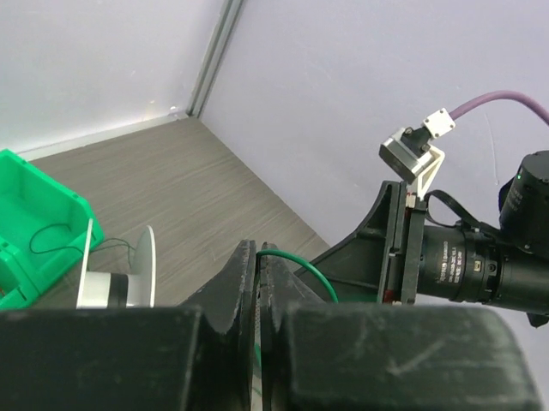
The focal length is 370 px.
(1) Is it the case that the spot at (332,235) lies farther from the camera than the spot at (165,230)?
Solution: Yes
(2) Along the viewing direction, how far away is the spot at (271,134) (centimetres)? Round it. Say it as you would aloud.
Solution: Eighty-two centimetres
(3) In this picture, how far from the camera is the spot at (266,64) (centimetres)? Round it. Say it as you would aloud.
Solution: Seventy-seven centimetres
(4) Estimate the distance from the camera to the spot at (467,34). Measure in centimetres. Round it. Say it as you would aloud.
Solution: Fifty-six centimetres
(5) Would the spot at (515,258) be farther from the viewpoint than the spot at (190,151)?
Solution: No
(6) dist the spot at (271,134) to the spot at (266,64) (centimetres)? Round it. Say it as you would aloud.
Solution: Fourteen centimetres
